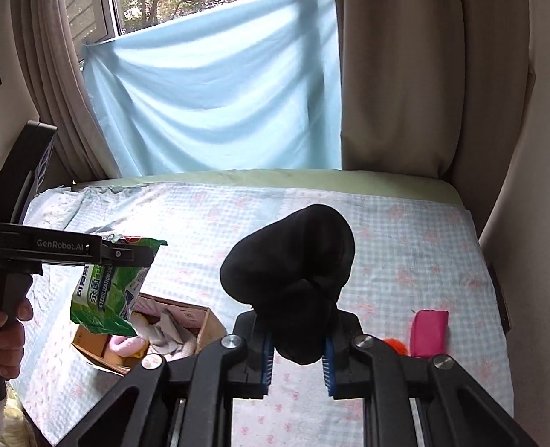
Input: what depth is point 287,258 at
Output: 0.091m
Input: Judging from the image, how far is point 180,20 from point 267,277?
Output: 1.129m
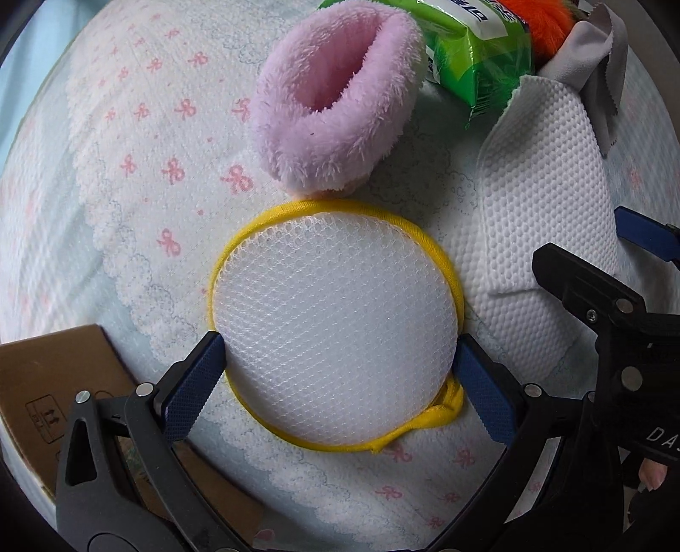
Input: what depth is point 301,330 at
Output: 0.094m
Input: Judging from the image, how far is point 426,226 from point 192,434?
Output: 0.170m
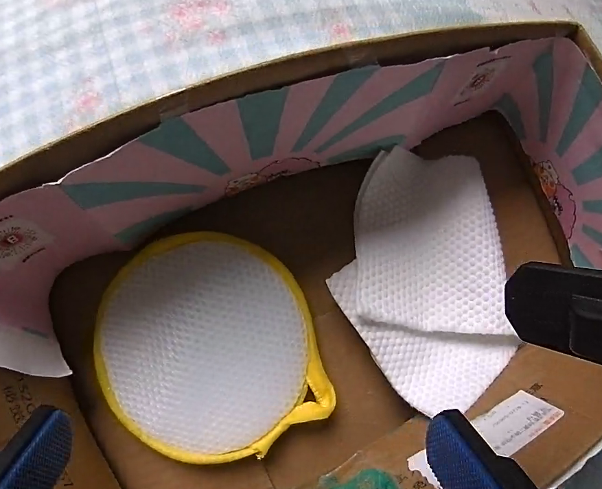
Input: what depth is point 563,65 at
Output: 0.181m
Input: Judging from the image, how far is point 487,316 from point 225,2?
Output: 0.247m
